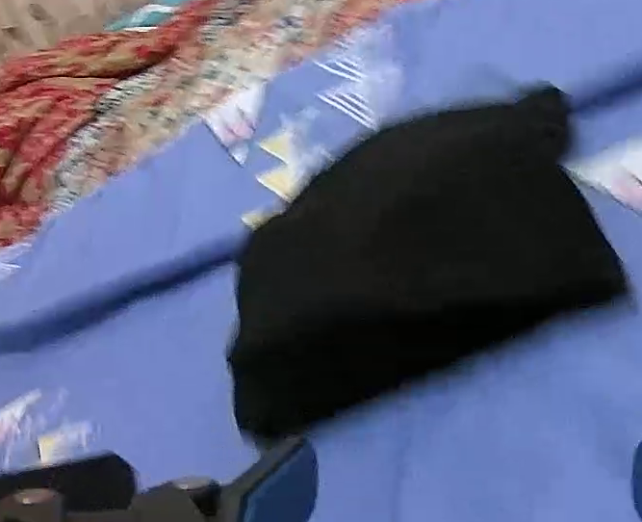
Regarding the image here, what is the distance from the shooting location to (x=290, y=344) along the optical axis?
1.208 feet

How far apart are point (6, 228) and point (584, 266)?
0.880 metres

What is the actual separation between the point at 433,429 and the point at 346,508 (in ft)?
0.180

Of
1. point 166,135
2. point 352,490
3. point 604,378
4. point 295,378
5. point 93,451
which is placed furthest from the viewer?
point 166,135

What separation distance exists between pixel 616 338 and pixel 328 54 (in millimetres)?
425

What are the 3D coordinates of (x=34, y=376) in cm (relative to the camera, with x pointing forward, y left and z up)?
(67.9, 29.3, -11.1)

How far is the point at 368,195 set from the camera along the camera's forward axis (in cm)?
38.7

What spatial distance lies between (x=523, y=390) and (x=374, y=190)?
0.458ft

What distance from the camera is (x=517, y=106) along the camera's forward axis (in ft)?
1.364

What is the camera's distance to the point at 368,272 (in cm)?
35.6

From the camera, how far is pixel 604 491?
232mm

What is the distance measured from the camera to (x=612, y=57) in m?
0.467

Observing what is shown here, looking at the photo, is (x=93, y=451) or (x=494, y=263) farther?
(x=93, y=451)

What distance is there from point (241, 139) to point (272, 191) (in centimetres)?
8.6

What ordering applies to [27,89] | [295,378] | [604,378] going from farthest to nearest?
[27,89]
[295,378]
[604,378]

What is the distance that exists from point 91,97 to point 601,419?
34.78 inches

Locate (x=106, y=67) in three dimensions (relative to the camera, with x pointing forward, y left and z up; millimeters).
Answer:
(1180, 381, 328)

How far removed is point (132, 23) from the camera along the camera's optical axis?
131.7cm

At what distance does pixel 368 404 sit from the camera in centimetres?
36.5

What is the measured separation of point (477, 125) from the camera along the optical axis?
393 mm

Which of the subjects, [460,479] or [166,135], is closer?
[460,479]

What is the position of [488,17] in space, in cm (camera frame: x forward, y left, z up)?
(54.9, -13.0, 19.8)
